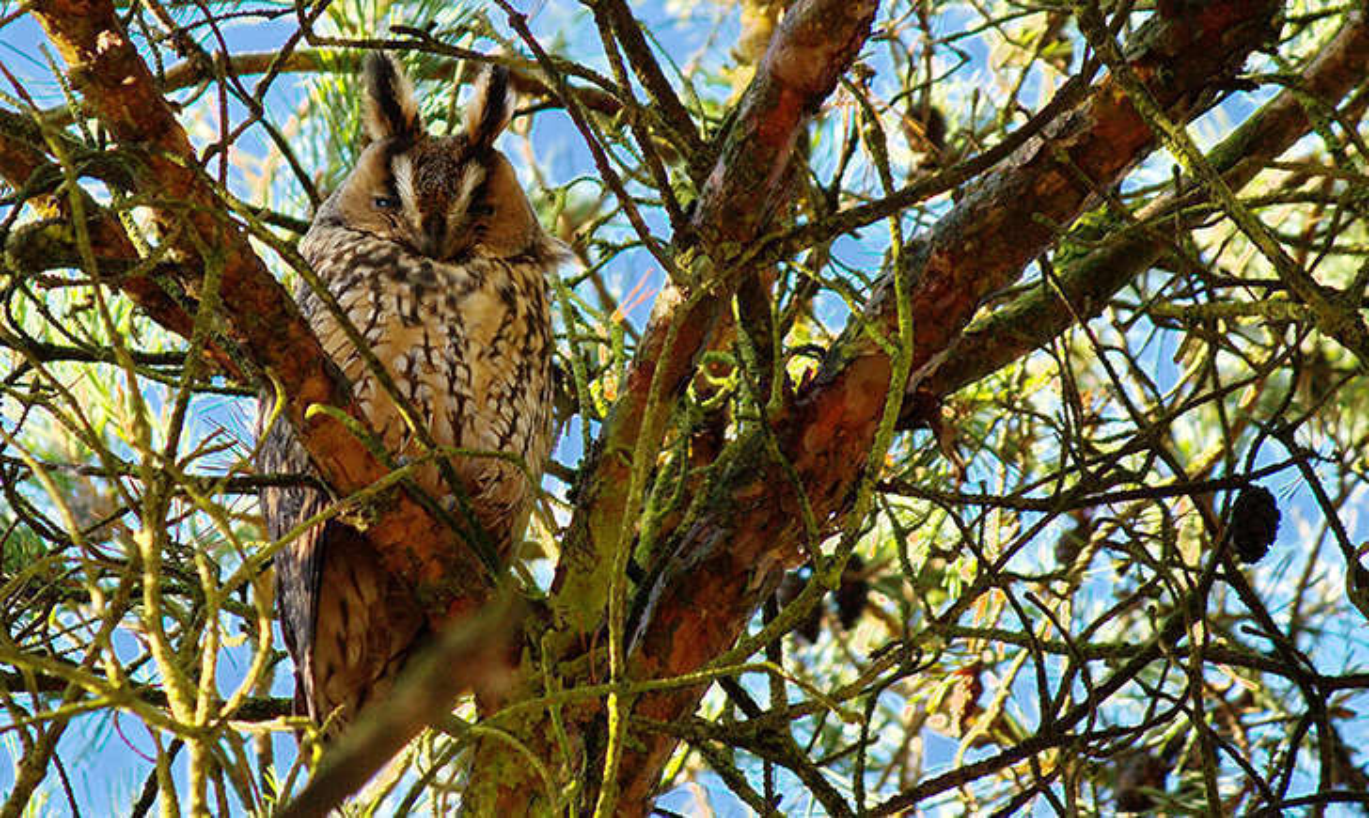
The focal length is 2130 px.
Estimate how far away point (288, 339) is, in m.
0.865
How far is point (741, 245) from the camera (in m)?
0.901
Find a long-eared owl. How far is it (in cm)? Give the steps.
Position in the image: (435, 346)
Edges: (339, 724), (491, 70)
Apparent size = √((491 − 339)² + (724 − 70)²) = 671 px
Real size ≈ 36.0 cm
Depth = focal length × real size / apparent size = 2130 × 36.0 / 671 = 114.3 cm
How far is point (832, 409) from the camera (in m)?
0.943
